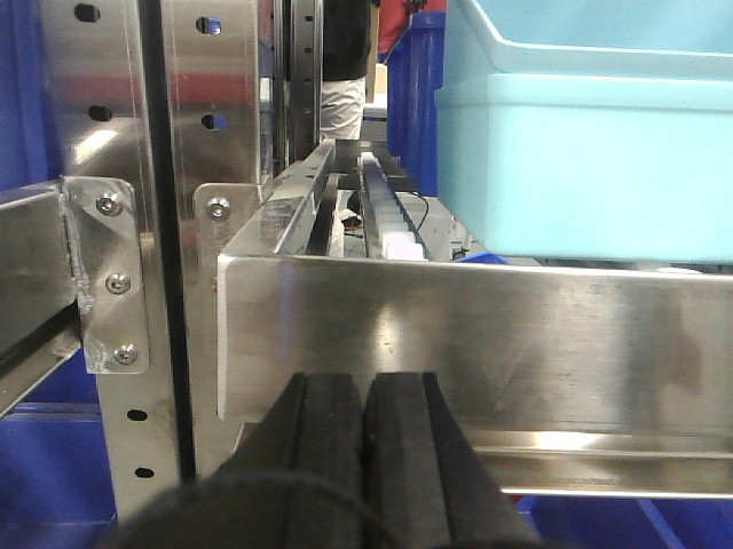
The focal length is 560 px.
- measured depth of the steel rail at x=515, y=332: 8 in.
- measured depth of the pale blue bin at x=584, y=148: 13 in.
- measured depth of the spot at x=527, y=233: 13 in.
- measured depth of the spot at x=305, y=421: 3 in.
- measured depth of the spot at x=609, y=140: 12 in.
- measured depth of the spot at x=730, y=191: 13 in.
